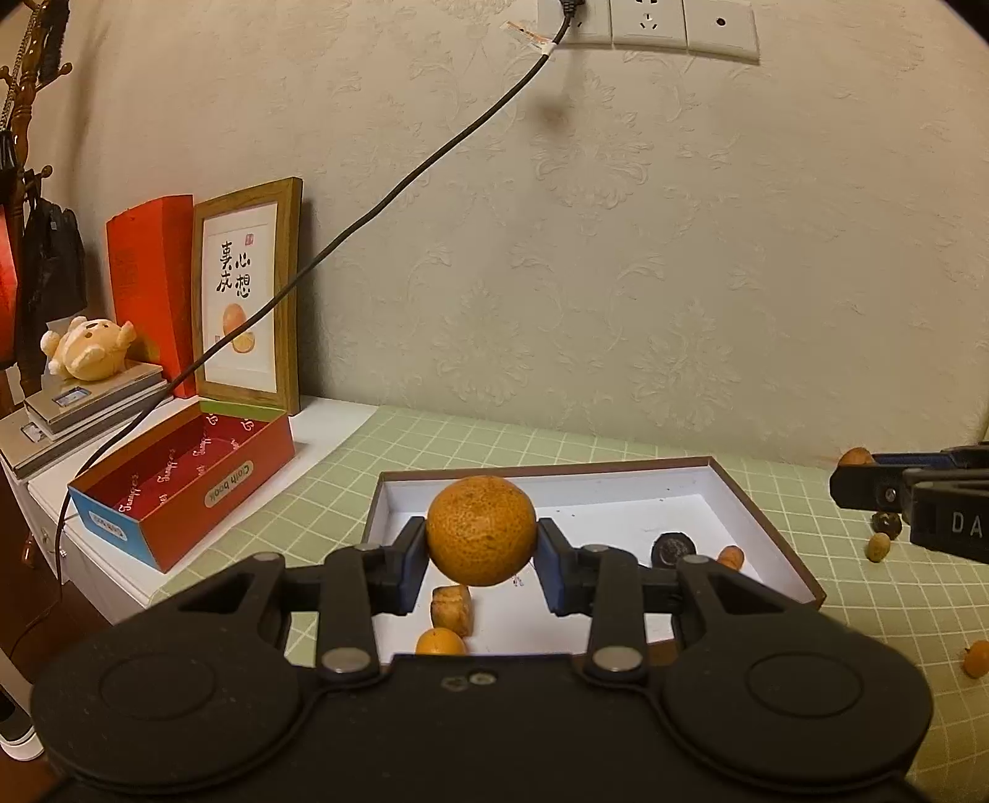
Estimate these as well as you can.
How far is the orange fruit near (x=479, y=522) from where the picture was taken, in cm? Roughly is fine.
approximately 14 centimeters

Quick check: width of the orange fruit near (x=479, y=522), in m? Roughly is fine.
approximately 0.03 meters

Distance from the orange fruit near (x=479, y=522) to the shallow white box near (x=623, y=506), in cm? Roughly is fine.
approximately 34 centimeters

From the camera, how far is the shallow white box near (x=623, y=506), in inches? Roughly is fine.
approximately 17 inches

